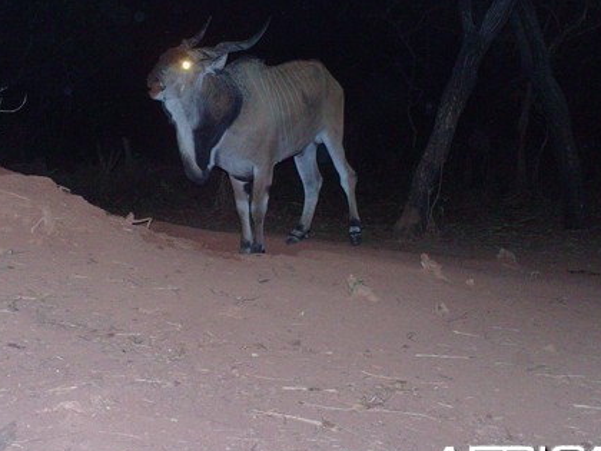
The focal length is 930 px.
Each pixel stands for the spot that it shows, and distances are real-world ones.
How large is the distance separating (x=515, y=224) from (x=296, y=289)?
9.66 m

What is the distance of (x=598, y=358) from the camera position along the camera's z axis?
6590 millimetres

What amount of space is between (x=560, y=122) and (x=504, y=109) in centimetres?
1353

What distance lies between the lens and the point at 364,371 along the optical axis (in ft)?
18.8

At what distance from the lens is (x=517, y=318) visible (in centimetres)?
752

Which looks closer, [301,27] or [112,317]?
[112,317]

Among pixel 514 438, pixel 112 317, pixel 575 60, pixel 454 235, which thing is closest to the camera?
pixel 514 438

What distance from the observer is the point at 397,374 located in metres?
5.76

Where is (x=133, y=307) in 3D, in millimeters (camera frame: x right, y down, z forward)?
(-1087, 532, 6077)

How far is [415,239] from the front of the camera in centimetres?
1350

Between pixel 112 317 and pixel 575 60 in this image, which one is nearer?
pixel 112 317

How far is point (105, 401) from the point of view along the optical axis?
460 cm

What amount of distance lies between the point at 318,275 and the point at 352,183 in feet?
14.3

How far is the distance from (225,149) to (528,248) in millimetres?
5582

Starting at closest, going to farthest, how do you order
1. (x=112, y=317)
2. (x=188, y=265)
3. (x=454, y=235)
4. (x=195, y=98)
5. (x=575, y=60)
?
(x=112, y=317) → (x=188, y=265) → (x=195, y=98) → (x=454, y=235) → (x=575, y=60)

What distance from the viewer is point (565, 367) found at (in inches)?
249

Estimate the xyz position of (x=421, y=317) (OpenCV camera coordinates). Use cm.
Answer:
(91, 69, 713)

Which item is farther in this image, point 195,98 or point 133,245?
point 195,98

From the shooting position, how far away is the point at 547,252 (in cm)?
1288

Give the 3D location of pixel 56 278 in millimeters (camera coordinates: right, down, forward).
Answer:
(-1647, 358, 6265)

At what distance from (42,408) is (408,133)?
26079 millimetres

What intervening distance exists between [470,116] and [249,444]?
81.1ft

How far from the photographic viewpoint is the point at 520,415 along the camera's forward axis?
5.28 meters
